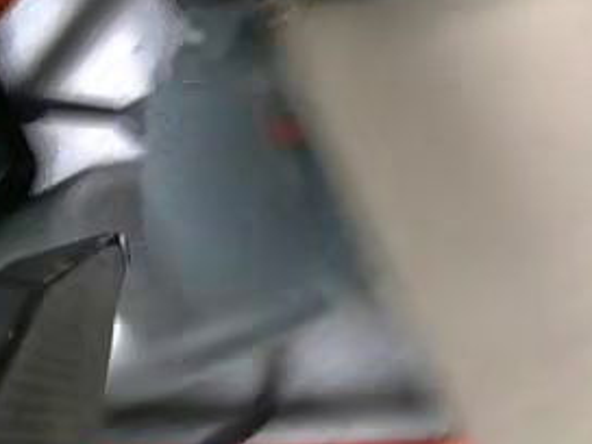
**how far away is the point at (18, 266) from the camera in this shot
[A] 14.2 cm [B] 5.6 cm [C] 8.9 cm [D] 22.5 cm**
C

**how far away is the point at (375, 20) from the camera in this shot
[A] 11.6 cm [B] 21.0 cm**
B

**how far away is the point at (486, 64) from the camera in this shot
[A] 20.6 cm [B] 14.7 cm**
A

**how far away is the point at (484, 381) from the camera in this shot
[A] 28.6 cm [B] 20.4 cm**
B

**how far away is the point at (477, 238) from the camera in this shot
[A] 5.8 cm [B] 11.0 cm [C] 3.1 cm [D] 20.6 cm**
D

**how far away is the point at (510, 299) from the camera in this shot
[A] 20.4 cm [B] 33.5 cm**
A

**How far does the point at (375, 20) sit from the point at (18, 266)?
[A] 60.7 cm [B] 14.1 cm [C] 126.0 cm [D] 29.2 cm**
B

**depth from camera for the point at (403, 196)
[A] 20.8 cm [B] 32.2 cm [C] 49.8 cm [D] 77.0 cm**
A

